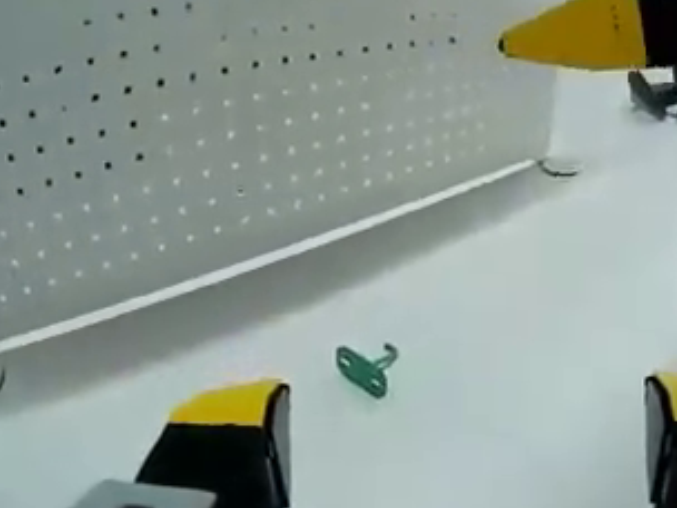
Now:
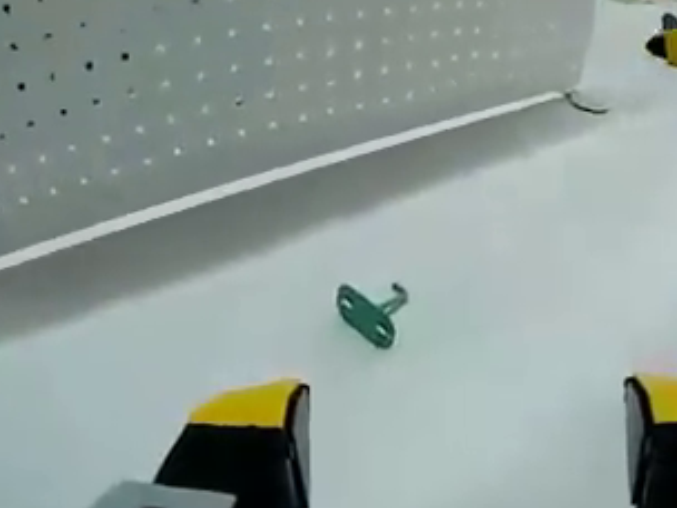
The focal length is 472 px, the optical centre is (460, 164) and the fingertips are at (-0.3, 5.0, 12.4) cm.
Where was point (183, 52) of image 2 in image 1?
[189, 152]
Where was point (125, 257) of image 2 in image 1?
[144, 332]
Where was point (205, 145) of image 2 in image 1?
[213, 233]
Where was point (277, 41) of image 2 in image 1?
[270, 139]
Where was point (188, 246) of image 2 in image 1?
[200, 322]
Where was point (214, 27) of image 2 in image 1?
[215, 129]
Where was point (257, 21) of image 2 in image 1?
[251, 123]
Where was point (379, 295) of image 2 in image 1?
[373, 353]
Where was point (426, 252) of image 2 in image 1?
[418, 314]
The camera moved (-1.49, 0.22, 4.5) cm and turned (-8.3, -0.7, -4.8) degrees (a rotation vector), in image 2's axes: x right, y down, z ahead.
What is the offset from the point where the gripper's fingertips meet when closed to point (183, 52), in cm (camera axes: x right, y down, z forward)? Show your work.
Same point in image 1: (189, 152)
Lens distortion: too large to triangulate
Estimated depth ≈ 26.7 cm
Right of the camera ≈ -18.3 cm
Down from the camera ≈ -7.4 cm
Offset = (right, down, depth) - fingertips = (-18.3, -7.4, 26.7) - (-0.3, 5.0, 12.4) = (-18.0, -12.4, 14.3) cm
Between the fingers? no
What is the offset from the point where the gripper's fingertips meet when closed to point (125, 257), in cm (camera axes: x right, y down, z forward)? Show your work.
Same point in image 1: (144, 332)
Lens distortion: too large to triangulate
Estimated depth ≈ 26.3 cm
Right of the camera ≈ -23.2 cm
Down from the camera ≈ 6.5 cm
Offset = (right, down, depth) - fingertips = (-23.2, 6.5, 26.3) - (-0.3, 5.0, 12.4) = (-22.9, 1.5, 13.9) cm
Between the fingers? no
